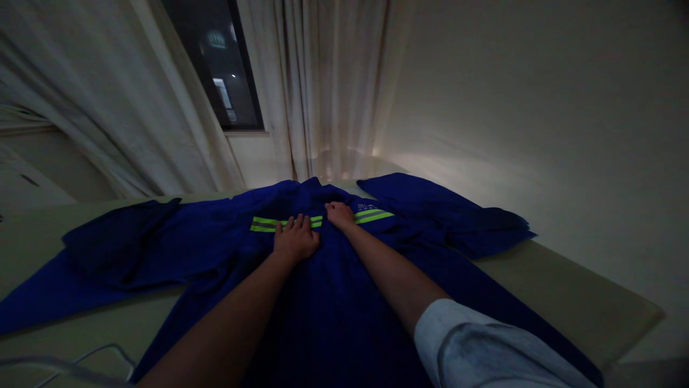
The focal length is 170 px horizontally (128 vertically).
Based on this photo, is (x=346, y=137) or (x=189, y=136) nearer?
(x=189, y=136)

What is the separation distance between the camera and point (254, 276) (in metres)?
0.279

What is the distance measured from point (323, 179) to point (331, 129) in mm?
620

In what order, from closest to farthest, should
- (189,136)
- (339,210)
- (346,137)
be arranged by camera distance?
1. (339,210)
2. (189,136)
3. (346,137)

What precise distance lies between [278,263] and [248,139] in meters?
1.336

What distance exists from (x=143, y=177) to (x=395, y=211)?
156.5 cm

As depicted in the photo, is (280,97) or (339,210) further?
(280,97)

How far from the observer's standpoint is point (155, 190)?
111.8cm

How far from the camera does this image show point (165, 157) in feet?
3.490

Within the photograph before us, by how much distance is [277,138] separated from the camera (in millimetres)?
1182

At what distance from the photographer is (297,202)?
52.6 centimetres

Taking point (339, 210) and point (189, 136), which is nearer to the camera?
point (339, 210)

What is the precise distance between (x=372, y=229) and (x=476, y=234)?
0.870 feet

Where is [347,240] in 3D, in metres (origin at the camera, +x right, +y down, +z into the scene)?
(0.019, 0.172, 0.423)

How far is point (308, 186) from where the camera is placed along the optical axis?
580 mm

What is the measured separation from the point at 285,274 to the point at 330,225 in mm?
196

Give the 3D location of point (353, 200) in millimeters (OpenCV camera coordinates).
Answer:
(49, 55, 587)

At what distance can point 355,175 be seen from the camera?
1.639 metres

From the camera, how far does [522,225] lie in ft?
1.658

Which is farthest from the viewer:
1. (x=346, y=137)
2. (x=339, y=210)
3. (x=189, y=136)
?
(x=346, y=137)

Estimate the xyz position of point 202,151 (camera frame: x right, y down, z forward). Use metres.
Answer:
(-0.873, -0.310, 1.062)

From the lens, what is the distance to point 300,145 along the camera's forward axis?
1.276 metres

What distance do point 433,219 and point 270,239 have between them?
0.444m
